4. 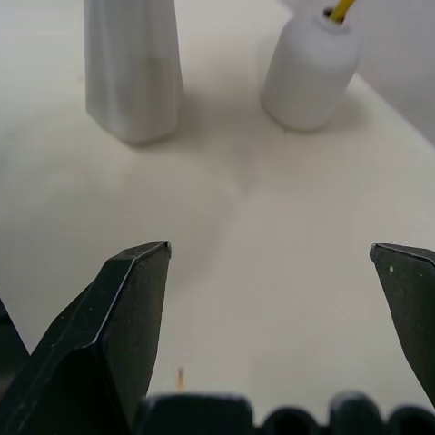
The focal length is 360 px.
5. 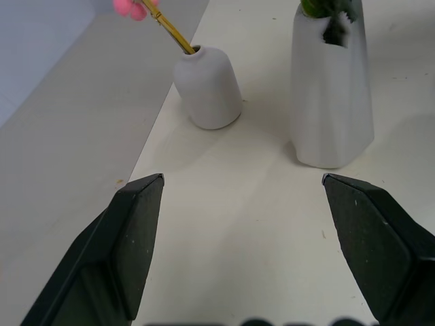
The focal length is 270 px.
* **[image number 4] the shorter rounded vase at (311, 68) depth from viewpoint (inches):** 11.6
